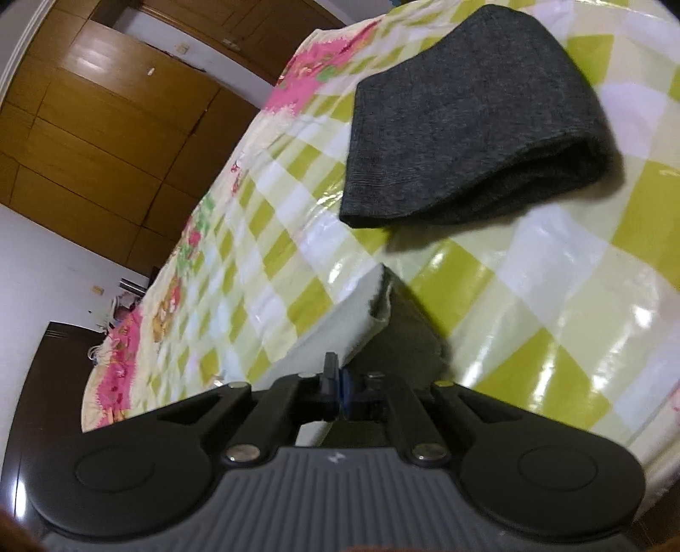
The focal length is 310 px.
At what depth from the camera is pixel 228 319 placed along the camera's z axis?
1.491 feet

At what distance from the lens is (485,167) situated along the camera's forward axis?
15.2cm

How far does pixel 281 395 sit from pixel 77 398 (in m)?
1.69

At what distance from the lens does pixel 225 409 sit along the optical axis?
74mm

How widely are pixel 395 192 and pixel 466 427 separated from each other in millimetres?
188

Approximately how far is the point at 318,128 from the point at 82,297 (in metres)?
2.19

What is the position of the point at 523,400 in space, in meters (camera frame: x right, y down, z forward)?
(0.085, 0.053, 0.118)

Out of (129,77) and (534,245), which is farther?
(129,77)

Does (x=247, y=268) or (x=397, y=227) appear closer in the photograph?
(x=397, y=227)

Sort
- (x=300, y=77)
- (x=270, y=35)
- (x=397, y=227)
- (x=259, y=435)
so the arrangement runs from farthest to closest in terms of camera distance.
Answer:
(x=270, y=35) → (x=300, y=77) → (x=397, y=227) → (x=259, y=435)

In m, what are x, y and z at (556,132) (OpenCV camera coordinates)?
(0.105, -0.072, 0.111)

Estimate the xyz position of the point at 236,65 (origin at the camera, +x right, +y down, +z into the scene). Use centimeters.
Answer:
(-85.8, -187.4, 214.0)

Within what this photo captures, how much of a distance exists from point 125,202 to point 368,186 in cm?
248.5

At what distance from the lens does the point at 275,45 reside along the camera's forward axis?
7.013ft

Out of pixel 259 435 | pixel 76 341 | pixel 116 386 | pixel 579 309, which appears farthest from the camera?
pixel 76 341

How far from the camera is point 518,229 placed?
160mm

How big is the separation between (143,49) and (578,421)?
2.61m

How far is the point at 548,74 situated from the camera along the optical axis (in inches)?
5.04

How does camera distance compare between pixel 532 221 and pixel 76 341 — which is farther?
pixel 76 341

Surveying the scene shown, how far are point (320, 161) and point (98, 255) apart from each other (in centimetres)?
263.0

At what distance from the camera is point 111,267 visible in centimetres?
215.9

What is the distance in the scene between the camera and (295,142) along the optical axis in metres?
0.49

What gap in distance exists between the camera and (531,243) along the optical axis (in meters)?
0.15
